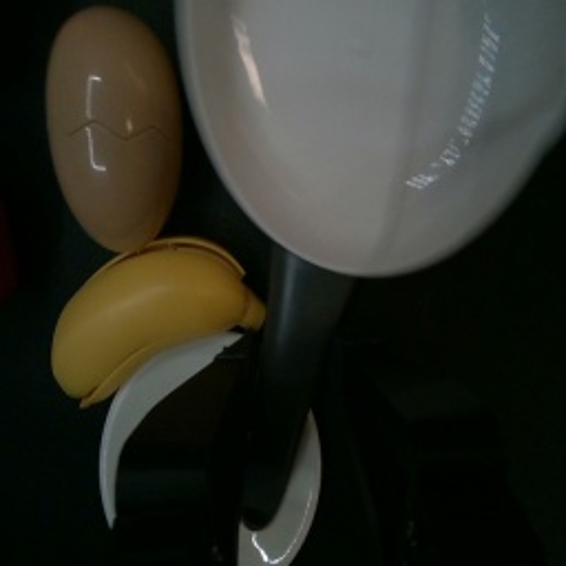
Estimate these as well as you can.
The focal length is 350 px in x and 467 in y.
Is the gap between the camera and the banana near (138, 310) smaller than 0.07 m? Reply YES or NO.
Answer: NO
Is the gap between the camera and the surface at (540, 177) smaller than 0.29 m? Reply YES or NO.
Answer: YES
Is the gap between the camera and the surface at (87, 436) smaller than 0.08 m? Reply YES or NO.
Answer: NO
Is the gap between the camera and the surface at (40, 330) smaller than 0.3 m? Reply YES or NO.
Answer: YES
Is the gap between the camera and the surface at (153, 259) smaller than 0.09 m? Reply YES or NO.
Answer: NO
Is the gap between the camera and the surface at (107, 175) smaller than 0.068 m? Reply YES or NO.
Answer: NO
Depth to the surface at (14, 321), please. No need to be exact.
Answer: roughly 0.16 m
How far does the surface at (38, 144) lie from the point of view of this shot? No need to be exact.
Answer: roughly 0.14 m
